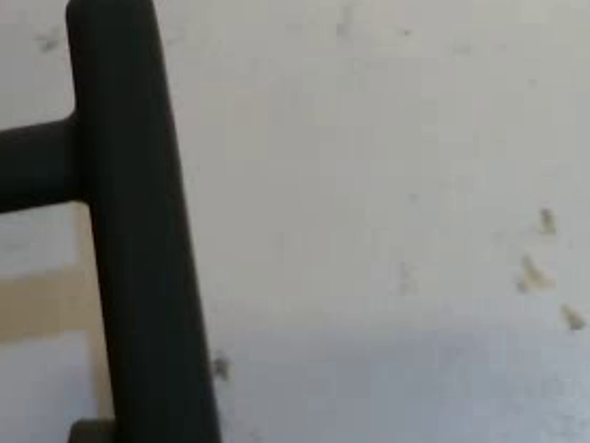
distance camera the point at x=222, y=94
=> 11 in
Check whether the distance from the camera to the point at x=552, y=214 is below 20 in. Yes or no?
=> Yes
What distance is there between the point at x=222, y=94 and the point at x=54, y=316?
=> 2 in
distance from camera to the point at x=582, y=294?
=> 10 in
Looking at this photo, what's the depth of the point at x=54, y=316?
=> 10 in
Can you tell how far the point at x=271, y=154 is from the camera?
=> 11 in
